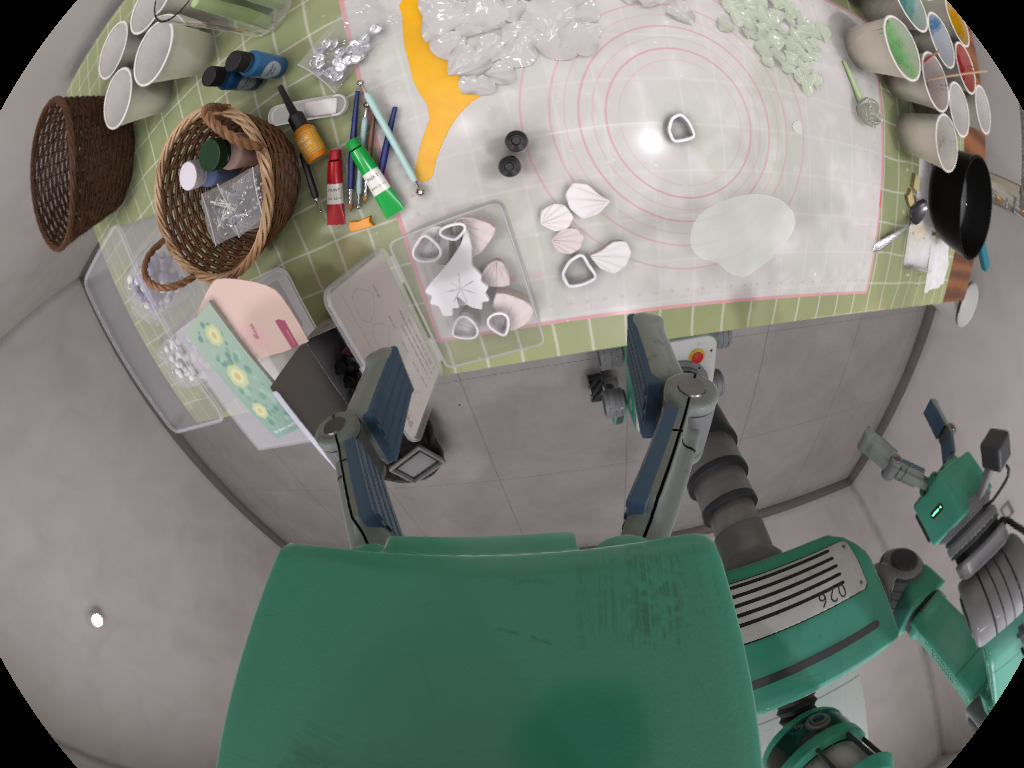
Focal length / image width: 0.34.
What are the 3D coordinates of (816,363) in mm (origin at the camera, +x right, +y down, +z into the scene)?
(1493, -101, 1257)

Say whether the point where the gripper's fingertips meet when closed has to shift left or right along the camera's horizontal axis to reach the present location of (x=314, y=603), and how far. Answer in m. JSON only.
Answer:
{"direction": "left", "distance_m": 0.029}

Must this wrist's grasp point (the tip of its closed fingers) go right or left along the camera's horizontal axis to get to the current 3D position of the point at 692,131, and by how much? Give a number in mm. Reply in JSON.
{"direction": "right", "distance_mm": 172}

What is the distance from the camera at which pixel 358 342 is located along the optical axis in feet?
0.75

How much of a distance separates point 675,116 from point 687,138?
25 millimetres

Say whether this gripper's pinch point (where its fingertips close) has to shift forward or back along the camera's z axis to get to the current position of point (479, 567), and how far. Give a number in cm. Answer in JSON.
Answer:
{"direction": "back", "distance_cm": 8.5}

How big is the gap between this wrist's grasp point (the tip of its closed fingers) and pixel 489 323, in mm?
235

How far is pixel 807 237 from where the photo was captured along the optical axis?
11.57 inches

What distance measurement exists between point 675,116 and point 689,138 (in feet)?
0.08

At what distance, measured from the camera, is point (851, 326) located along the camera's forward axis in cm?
111.5

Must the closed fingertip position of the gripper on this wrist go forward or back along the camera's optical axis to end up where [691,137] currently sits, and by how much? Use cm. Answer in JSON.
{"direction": "forward", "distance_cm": 11.9}

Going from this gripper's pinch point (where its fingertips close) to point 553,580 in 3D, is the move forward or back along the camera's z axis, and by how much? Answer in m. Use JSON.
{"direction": "back", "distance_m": 0.088}

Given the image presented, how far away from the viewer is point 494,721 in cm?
2.5

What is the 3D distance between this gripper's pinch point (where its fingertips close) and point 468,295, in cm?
23.0

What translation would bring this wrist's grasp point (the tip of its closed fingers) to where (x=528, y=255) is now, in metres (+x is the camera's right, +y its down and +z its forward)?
(0.017, -0.125, 0.216)

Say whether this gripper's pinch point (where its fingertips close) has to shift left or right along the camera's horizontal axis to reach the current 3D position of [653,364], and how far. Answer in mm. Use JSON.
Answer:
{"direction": "right", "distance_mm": 40}

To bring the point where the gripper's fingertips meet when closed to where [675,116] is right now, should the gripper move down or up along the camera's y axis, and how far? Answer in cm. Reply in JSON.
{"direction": "up", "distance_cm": 24.4}

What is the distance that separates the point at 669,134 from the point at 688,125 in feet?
0.08

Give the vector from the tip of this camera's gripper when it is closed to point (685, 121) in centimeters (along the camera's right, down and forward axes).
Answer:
(16.5, -24.3, 11.1)

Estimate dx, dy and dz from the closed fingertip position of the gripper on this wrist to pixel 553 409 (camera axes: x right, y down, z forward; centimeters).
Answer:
(17.4, 11.4, 133.3)
